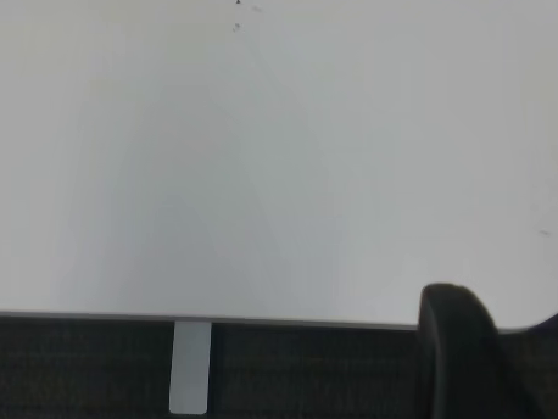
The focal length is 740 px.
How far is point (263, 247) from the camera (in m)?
0.487
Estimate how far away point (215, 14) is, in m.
0.558
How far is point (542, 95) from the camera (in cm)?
52.5
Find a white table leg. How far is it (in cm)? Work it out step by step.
Location: (189, 384)
Opposite edges: (172, 367), (208, 369)
Apparent span = sqrt((208 - 172)**2 + (369 - 367)**2) = 36 px
Real span ~ 6.3 cm
Depth = focal length * real span / apparent span = 740 * 6.3 / 36 = 129.5 cm
